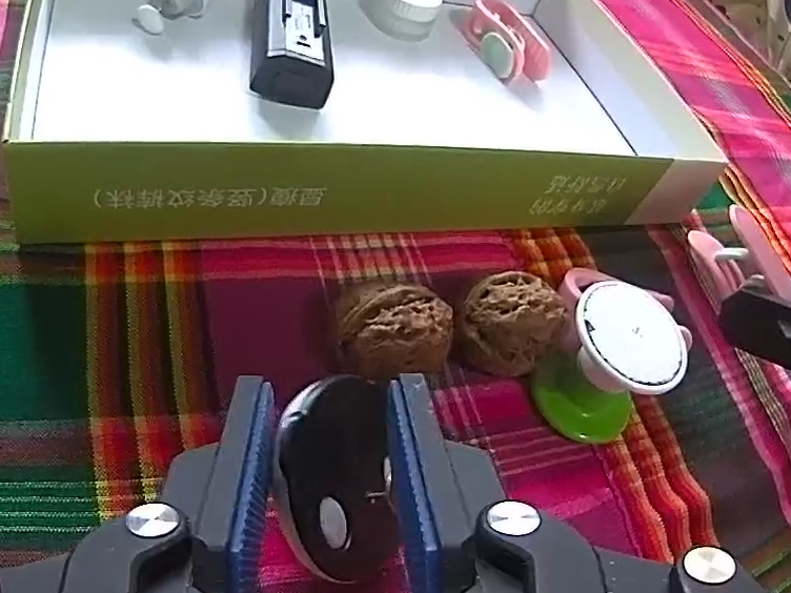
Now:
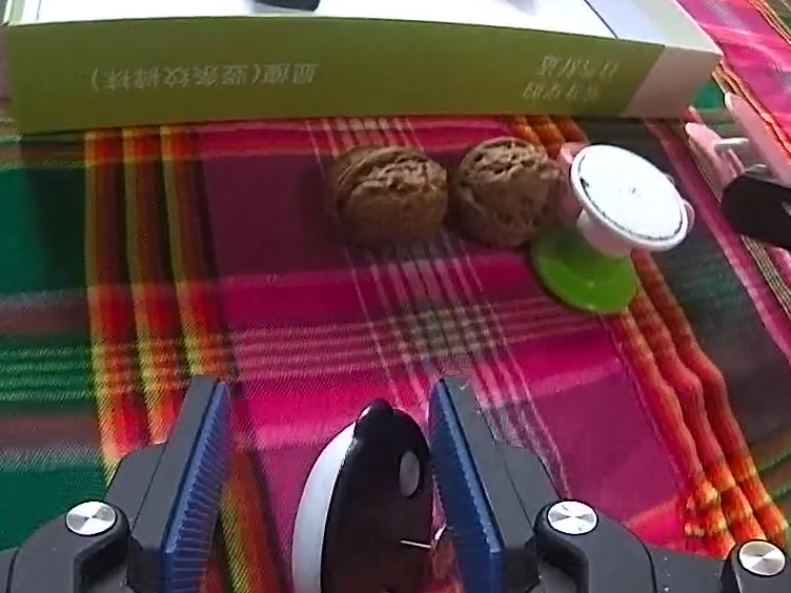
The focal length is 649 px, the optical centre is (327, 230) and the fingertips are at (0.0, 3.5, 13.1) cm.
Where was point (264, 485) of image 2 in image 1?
out of view
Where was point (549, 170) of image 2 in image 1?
[554, 309]
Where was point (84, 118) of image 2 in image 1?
[85, 231]
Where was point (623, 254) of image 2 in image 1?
[621, 391]
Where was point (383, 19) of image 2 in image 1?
[392, 145]
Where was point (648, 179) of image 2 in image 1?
[651, 315]
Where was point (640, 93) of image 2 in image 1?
[644, 202]
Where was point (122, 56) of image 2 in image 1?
[125, 177]
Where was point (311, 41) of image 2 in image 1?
[320, 167]
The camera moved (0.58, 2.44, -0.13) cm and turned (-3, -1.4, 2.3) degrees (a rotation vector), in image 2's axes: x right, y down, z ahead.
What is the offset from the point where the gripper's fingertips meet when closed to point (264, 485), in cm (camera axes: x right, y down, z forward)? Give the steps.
Same point in image 1: out of view, so can't triangulate
Depth: about 12.1 cm
Right of the camera: about -1.3 cm
Down from the camera: about 5.0 cm
Offset = (right, down, depth) - fingertips = (-1.3, 5.0, 12.1) - (0.0, 3.5, 13.1) = (-1.3, 1.5, -1.0) cm
Would the fingertips close on that exact spot? maybe
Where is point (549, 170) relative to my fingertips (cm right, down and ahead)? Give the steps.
Same point in image 1: (554, 309)
Lens distortion: small
Without the rotation = (554, 309) rotated by (3, 1.4, -2.3) degrees = (573, 266)
Parallax in y = 266 - 170 = 96 px
Pixels from centre = 266 - 230 = 36 px
Depth = (focal length * move down - pixels from centre * move ahead) / parallax = (649 * 2.44 - 36 * (-0.13)) / 96 = (1583.56 - (-4.68)) / 96 = 1588.24 / 96 = 16.5 cm
Right of the camera: about 5.9 cm
Down from the camera: about -1.6 cm
Offset = (right, down, depth) - fingertips = (5.9, -1.6, 16.5) - (0.0, 3.5, 13.1) = (5.9, -5.1, 3.4) cm
Would the fingertips close on that exact spot? no
